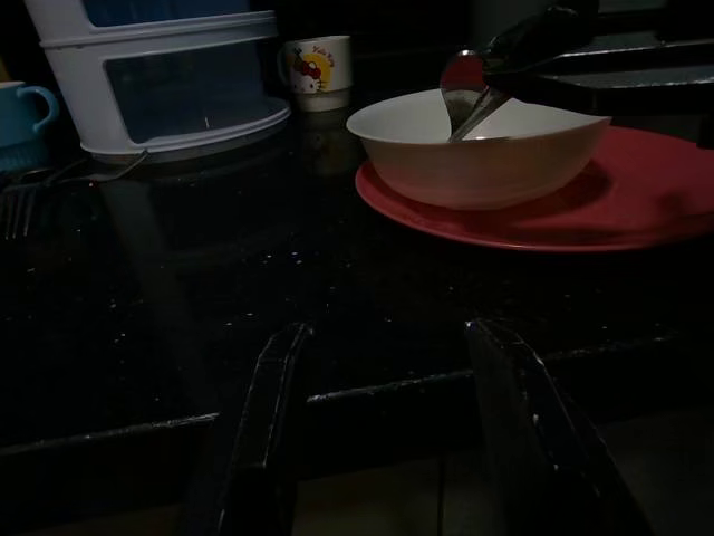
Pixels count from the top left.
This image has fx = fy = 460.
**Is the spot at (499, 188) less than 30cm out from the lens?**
Yep.

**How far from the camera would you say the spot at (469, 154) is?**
Approx. 20.9cm.

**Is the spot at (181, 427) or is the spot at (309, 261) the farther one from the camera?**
The spot at (309, 261).

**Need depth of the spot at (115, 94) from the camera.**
Approx. 41.5cm.

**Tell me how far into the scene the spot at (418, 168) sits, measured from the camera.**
Approx. 22.8cm.

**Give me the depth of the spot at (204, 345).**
Approx. 19.2cm.

